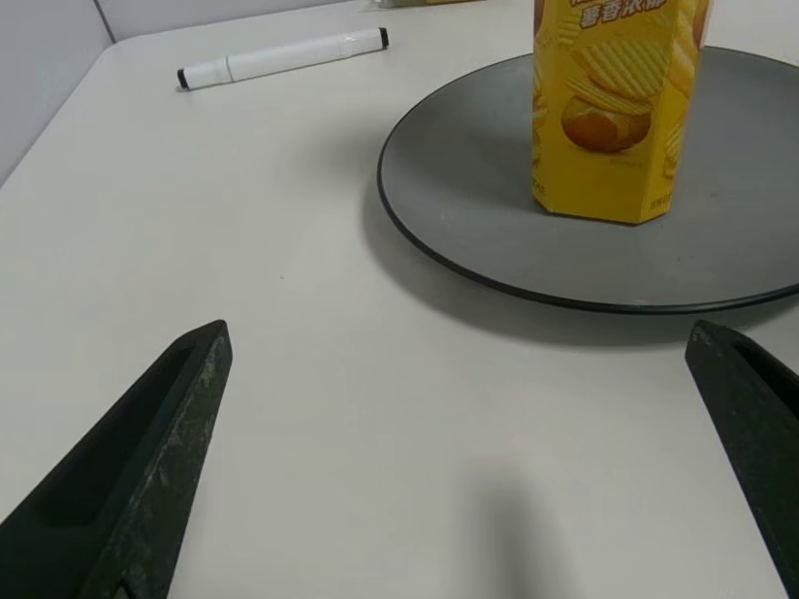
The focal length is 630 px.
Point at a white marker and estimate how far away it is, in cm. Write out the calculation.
Position in the image: (281, 59)
Edges: (177, 80), (387, 36)
Apparent size = √((387 − 177)² + (80 − 36)²) = 215 px
True size ≈ 15.6 cm
Distance = focal length × true size ÷ apparent size = 630 × 15.6 ÷ 215 = 45.7 cm
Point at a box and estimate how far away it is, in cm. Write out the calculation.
Position in the image: (612, 107)
Edges: (532, 108), (688, 113)
Apparent size = √((688 − 532)² + (113 − 108)²) = 156 px
True size ≈ 5.7 cm
Distance = focal length × true size ÷ apparent size = 630 × 5.7 ÷ 156 = 23.0 cm
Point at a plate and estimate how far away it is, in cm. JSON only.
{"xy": [795, 194], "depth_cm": 26.5}
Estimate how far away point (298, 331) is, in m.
0.263
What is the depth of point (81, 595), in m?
0.065
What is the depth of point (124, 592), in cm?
7.4
